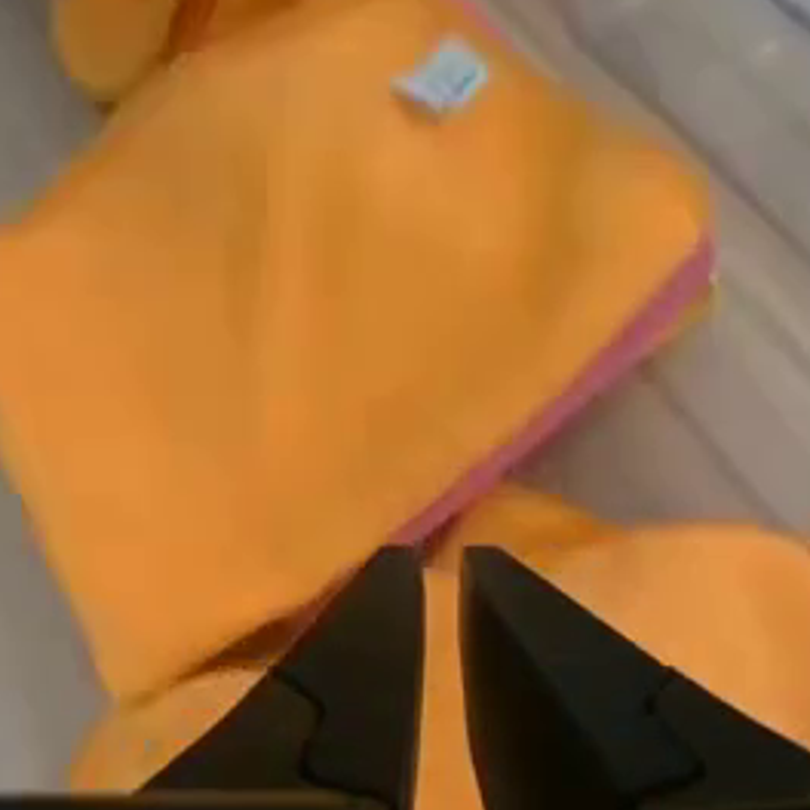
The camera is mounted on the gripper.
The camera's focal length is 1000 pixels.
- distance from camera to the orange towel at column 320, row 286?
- Approx. 276 mm.
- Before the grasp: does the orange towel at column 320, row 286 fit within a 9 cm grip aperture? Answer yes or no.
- No.
